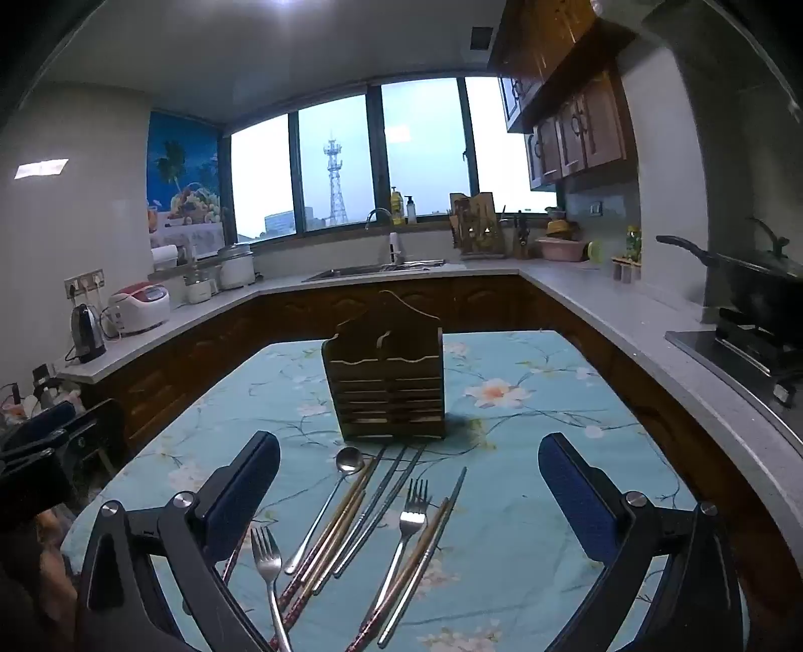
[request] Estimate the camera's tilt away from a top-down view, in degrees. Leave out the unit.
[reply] 73
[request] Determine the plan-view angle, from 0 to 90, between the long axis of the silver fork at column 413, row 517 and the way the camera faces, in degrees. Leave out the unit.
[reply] 18
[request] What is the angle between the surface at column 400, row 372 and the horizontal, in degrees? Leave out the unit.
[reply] 90
